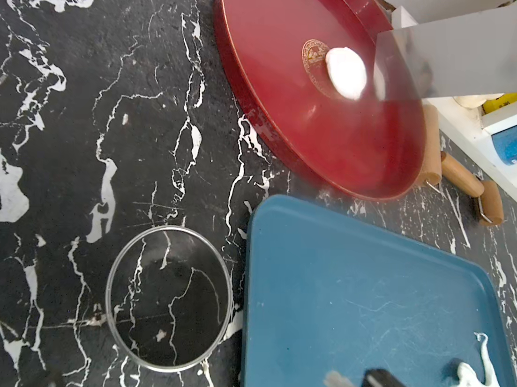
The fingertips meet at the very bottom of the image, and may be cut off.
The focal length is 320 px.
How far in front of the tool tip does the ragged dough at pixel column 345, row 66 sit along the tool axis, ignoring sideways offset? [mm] About 336mm along the axis.
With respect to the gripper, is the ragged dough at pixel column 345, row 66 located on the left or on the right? Right, as far as I can tell.
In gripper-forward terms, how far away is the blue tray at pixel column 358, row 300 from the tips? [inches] Around 5.9in forward.
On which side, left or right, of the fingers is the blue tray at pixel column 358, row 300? Right, as far as I can tell.
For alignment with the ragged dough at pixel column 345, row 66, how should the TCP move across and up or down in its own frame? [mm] It's 152mm right and 62mm up in the gripper's frame.
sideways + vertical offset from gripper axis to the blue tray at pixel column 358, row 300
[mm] The in-plane displacement from the gripper axis to the blue tray at pixel column 358, row 300 amounts to 125mm right and 103mm down.
